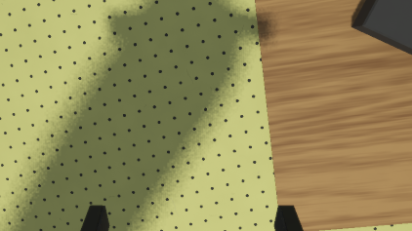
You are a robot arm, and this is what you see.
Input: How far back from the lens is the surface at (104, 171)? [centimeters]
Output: Its depth is about 32.1cm.
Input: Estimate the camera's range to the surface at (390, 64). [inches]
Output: Roughly 11.5in from the viewpoint.
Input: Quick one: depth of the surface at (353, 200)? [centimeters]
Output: 31.6cm from the camera.
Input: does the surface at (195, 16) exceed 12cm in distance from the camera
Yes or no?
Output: Yes
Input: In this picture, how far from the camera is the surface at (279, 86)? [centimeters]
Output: Close to 29.7cm.
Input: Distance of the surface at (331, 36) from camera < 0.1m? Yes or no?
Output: No
